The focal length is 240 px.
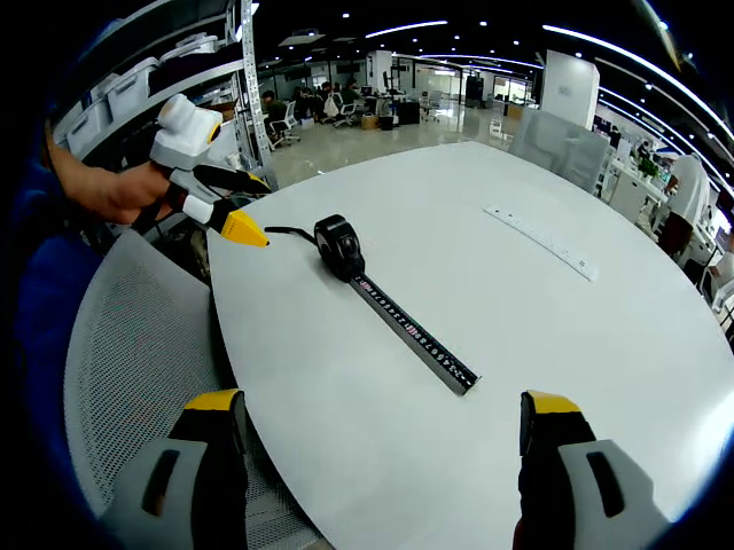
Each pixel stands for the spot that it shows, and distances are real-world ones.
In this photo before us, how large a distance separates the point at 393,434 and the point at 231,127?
1401 millimetres

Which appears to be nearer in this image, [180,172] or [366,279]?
[180,172]

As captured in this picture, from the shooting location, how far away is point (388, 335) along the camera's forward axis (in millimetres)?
303

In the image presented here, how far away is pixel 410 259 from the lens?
39.8cm

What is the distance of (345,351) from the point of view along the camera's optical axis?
290 millimetres

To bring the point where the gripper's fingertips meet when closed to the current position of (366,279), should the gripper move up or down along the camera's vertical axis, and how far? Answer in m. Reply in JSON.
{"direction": "up", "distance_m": 0.065}

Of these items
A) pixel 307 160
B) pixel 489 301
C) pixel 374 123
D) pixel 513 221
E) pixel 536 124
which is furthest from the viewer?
pixel 374 123

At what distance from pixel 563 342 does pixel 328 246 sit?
376 millimetres

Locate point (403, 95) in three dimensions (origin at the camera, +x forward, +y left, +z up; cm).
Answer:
(408.2, -55.7, 397.2)

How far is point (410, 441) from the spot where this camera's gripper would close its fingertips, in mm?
138

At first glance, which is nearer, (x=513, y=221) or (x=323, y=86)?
(x=513, y=221)

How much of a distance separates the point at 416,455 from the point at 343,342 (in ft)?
0.537

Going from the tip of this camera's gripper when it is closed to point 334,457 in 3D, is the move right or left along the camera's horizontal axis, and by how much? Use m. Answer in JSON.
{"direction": "left", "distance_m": 0.048}

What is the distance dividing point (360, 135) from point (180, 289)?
14.535ft

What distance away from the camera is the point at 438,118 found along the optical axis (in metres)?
4.541

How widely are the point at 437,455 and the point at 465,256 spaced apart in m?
0.313

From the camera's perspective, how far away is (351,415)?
9.22 inches

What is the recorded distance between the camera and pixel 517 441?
19.3 cm

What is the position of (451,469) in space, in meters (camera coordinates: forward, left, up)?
(0.185, -0.076, -0.192)

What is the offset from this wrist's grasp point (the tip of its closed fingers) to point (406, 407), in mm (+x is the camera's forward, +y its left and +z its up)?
(113, -28, -75)

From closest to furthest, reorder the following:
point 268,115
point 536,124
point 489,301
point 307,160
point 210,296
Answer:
1. point 489,301
2. point 210,296
3. point 536,124
4. point 307,160
5. point 268,115

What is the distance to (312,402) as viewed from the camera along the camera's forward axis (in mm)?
244

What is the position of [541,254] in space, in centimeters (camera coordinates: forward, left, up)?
(39.8, -32.3, 5.2)

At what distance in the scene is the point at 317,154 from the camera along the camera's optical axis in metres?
3.302

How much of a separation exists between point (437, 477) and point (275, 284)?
0.353 metres

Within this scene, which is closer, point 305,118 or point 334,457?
point 334,457

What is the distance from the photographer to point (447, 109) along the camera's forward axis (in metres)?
4.694
